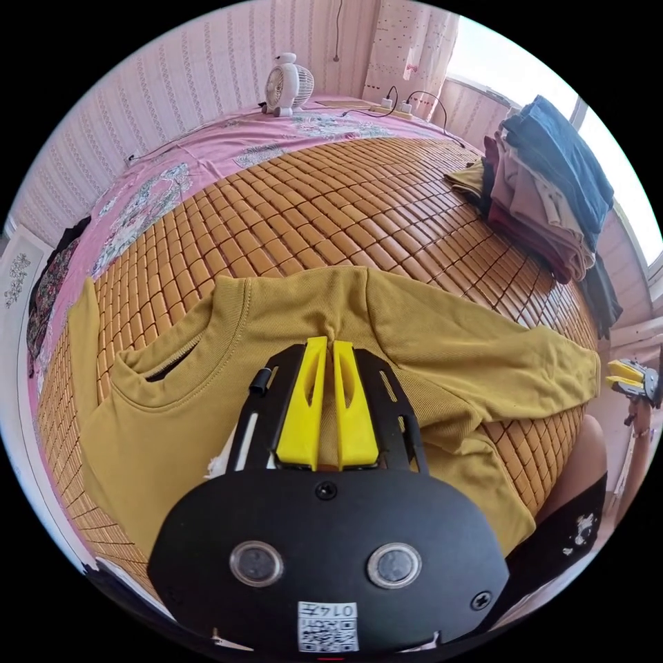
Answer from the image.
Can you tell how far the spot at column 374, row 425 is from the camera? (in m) 0.071 meters
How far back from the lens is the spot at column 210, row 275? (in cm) 19.3 centimeters
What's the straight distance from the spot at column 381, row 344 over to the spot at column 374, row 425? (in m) 0.108 meters
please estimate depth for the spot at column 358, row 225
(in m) 0.221 meters
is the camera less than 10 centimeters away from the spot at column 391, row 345 No
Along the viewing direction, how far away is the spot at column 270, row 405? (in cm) 7.6 centimeters
